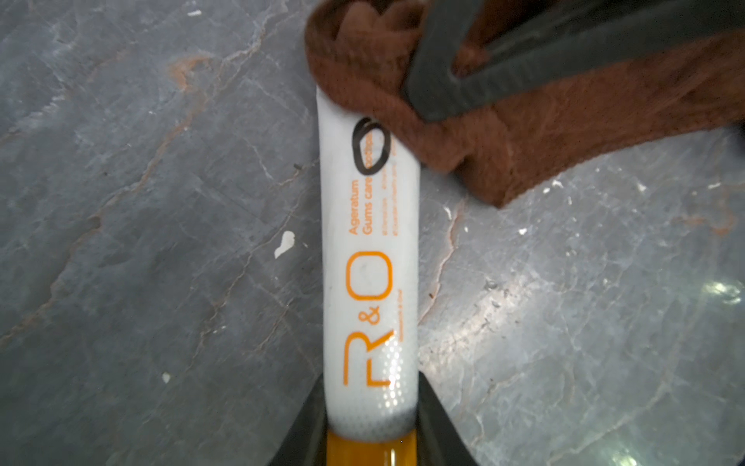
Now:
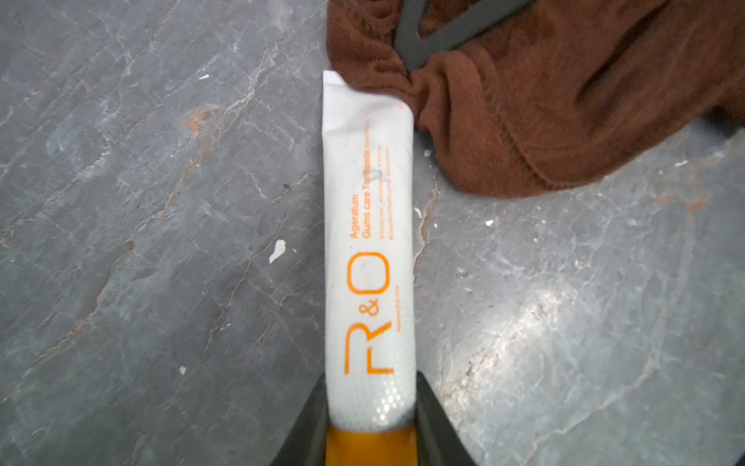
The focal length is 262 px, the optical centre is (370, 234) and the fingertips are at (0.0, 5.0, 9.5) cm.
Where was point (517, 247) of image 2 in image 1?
[548, 260]
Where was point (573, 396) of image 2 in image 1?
[589, 416]
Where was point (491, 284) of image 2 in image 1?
[519, 298]
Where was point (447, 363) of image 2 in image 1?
[468, 380]
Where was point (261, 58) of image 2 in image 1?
[270, 1]
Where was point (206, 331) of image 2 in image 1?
[195, 333]
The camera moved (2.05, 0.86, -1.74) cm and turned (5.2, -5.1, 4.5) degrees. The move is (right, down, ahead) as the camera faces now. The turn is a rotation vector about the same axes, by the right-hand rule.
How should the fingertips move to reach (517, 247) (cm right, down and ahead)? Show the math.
In image 1: (548, 260)
Lens distortion: small
With the camera's turn undone = (548, 260) rotated by (-5.2, 5.1, -4.5) degrees = (589, 271)
Shift in x = 589 - 517 = 72 px
Pixels from centre = 589 - 370 = 219 px
Depth = (focal length × move right - pixels from centre × move ahead) / shift = (262 × 2.05 - 219 × (-1.74)) / 72 = (537.1 - (-381.06)) / 72 = 918.16 / 72 = 12.8 cm
Right of the camera = (x - centre x) × depth / focal length = (517 - 370) × 12.8 / 262 = 7.2 cm
Down from the camera = (y - centre y) × depth / focal length = (247 - 234) × 12.8 / 262 = 0.6 cm
From the fingertips = (right, down, depth) - fingertips = (7.2, 0.6, 12.8) - (0.0, 5.0, 9.5) = (7.2, -4.4, 3.3) cm
Would closing now pinch that exact spot? no
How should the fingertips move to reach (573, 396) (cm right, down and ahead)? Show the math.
In image 1: (589, 416)
Lens distortion: small
With the camera's turn undone = (589, 416) rotated by (-5.2, 5.1, -4.5) degrees = (668, 451)
Shift in x = 668 - 573 = 95 px
Pixels from centre = 668 - 370 = 298 px
Depth = (focal length × move right - pixels from centre × move ahead) / shift = (262 × 2.05 - 298 × (-1.74)) / 95 = (537.1 - (-518.52)) / 95 = 1055.62 / 95 = 11.1 cm
Right of the camera ≈ 8.7 cm
Down from the camera ≈ 6.4 cm
From the fingertips = (right, down, depth) - fingertips = (8.7, 6.4, 11.1) - (0.0, 5.0, 9.5) = (8.7, 1.4, 1.6) cm
Would closing now pinch that exact spot? no
